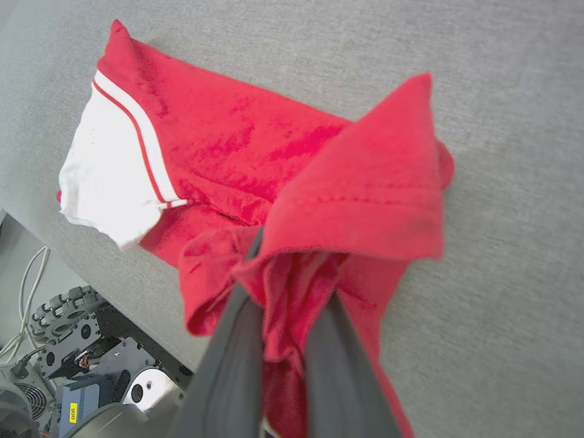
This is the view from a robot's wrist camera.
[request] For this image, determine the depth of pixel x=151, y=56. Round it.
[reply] 0.26 m, roughly.
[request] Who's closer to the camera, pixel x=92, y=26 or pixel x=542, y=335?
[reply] Pixel x=542, y=335.
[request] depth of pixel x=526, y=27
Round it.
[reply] 0.18 m or so.
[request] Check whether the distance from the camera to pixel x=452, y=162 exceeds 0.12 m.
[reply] yes
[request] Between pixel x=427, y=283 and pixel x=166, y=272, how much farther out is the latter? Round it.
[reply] Looks like 0.06 m.
